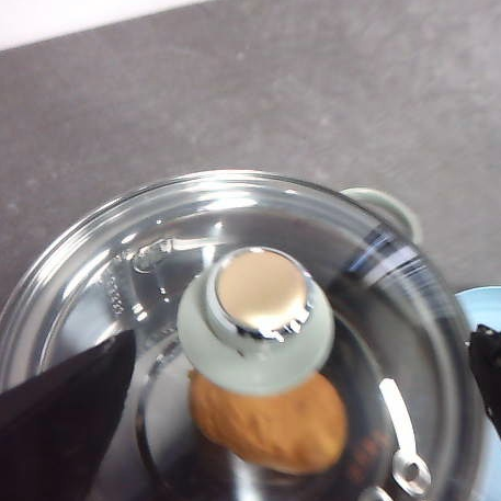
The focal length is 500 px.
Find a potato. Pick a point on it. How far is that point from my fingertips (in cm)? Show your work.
Where the fingertips would meet: at (304, 343), depth ≈ 13.3 cm
Potato: at (270, 423), depth ≈ 26.5 cm
Ahead = object depth - fingertip depth = 26.5 - 13.3 = 13.2 cm
Right of the fingertips ≈ -1.8 cm
Down from the fingertips ≈ 6.9 cm
Total distance = sqrt(ahead^2 + right^2 + down^2) = sqrt(13.2^2 + (-1.8)^2 + 6.9^2) = 15.0 cm
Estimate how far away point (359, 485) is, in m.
0.27
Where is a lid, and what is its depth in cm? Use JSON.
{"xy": [111, 275], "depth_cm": 28.4}
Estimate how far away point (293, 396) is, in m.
0.27
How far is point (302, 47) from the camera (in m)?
0.67
